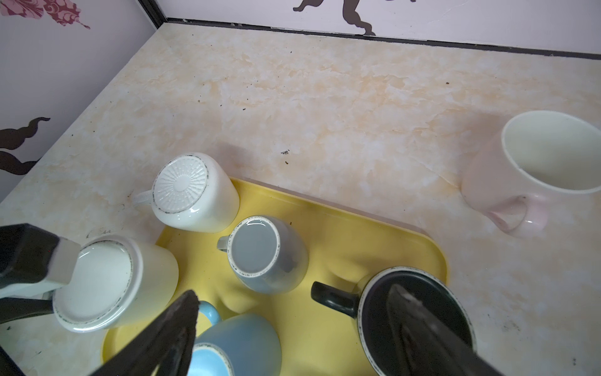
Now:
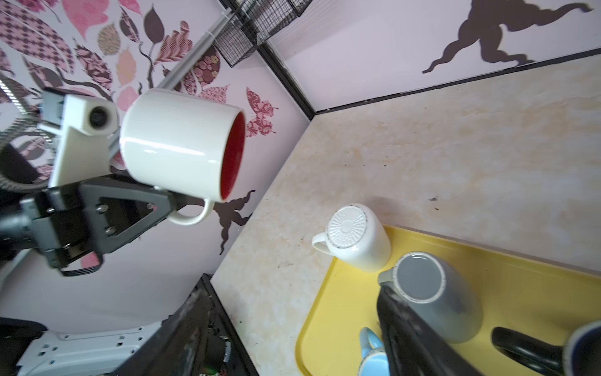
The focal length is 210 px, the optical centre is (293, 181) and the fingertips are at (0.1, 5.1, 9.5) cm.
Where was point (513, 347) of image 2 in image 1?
[325, 300]
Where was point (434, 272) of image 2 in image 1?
[270, 239]
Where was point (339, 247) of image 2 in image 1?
[168, 211]
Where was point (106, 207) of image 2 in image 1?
out of view
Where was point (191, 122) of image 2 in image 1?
out of view
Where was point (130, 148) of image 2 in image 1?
out of view
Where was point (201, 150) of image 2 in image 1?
out of view
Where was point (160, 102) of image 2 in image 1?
out of view
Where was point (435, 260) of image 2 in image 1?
[272, 225]
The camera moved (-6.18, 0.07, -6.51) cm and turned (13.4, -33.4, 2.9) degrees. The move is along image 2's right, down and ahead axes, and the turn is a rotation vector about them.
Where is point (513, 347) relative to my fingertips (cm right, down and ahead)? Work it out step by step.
Match in image 1: (325, 300)
Lens distortion: small
Corrected for the turn = (325, 300) rotated by (-13.4, 33.4, -2.9) degrees = (529, 442)
Disparity in y = 442 − 347 = 95 px
Pixels from centre = 442 − 181 = 261 px
Depth = (focal length × move down − pixels from centre × move ahead) ÷ disparity = (210 × 0.07 − 261 × (-6.51)) ÷ 95 = (14.7 − (-1699.11)) ÷ 95 = 1713.81 ÷ 95 = 18.0 cm
Right of the camera ≈ 18.9 cm
Down from the camera ≈ 13.3 cm
Offset = (right, down, depth) − fingertips = (18.9, 13.3, 18.0) − (0.1, 5.1, 9.5) = (18.8, 8.2, 8.5) cm
Between the fingers? no
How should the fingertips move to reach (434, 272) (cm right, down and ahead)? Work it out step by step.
Match in image 1: (270, 239)
Lens distortion: small, but non-square pixels can throw off triangulation
Depth ≈ 22.5 cm
Right of the camera ≈ 15.2 cm
Down from the camera ≈ 9.1 cm
Offset = (right, down, depth) − fingertips = (15.2, 9.1, 22.5) − (0.1, 5.1, 9.5) = (15.1, 4.0, 13.0) cm
Between the fingers? no
